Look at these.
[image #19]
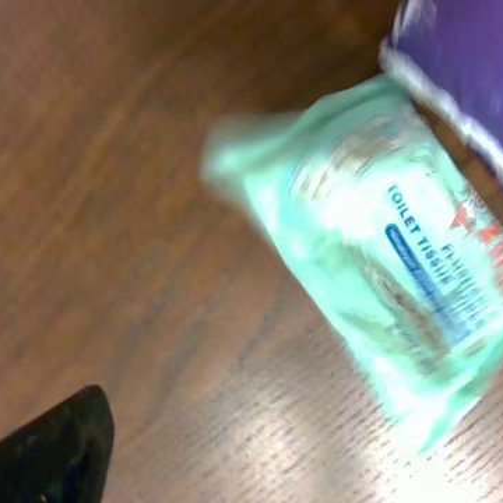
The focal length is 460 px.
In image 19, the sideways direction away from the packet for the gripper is left.
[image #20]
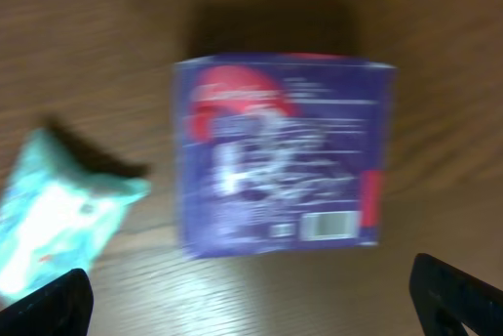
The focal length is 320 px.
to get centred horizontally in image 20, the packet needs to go right.
